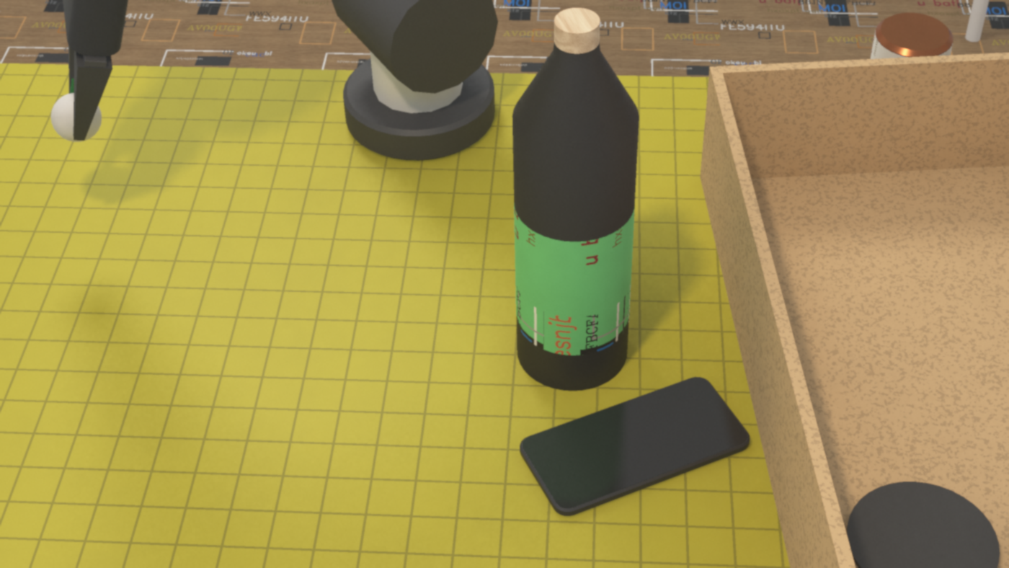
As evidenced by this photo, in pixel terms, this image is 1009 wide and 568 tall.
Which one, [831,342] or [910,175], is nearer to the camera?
[831,342]

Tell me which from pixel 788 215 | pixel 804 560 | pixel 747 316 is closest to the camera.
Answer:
pixel 804 560

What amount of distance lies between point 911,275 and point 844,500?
0.830 feet

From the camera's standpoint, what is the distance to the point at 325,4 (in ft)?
10.312

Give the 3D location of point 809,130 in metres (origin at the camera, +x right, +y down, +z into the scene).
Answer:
(0.265, -0.134, 1.338)

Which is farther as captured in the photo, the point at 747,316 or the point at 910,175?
the point at 910,175

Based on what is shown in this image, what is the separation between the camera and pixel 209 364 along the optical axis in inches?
48.13

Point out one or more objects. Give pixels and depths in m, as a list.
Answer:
- phone (633,445): 1.141 m

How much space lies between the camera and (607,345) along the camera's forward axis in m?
1.171

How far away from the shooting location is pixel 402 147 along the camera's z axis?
54.78 inches

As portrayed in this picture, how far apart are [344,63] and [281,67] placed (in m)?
0.123

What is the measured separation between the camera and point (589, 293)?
3.687ft

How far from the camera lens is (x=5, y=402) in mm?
1197

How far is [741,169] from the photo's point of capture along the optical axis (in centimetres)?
119.8

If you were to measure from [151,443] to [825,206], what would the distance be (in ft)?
1.987

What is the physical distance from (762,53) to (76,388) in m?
2.038

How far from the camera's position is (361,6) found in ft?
4.398

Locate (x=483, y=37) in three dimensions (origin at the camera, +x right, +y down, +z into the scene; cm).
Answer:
(-1.8, -21.8, 135.7)
